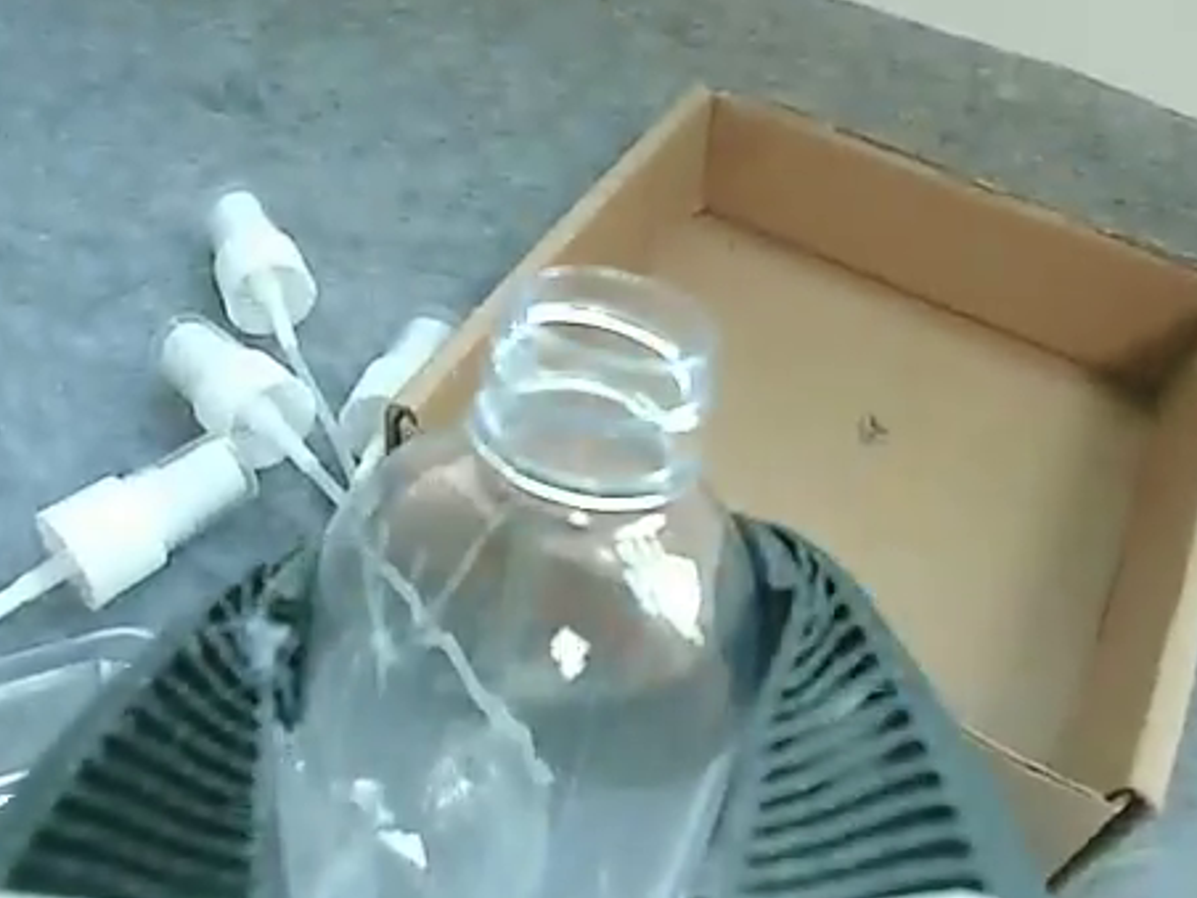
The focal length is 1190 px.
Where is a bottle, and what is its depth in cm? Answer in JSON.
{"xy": [528, 671], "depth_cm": 10.4}
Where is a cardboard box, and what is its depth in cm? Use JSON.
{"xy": [989, 393], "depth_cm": 31.5}
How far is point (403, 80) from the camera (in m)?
0.400
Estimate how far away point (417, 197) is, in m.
0.355
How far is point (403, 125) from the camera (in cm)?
38.0
